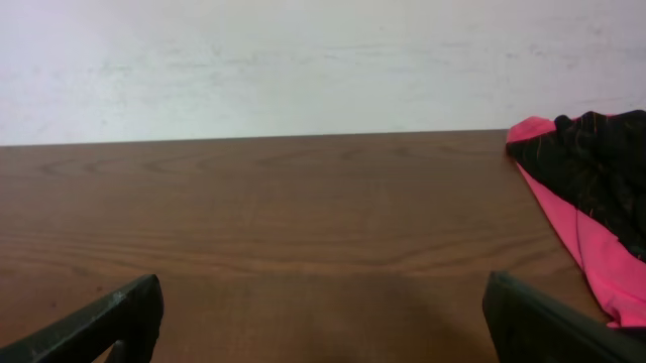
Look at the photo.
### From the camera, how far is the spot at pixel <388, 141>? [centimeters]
That's 57.4 cm.

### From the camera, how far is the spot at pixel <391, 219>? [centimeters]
That's 39.1 cm.

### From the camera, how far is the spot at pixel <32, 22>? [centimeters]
That's 53.9 cm.

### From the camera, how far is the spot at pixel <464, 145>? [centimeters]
That's 54.5 cm.

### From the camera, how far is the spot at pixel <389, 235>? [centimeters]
That's 36.6 cm.

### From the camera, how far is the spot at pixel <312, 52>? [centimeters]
That's 53.1 cm.

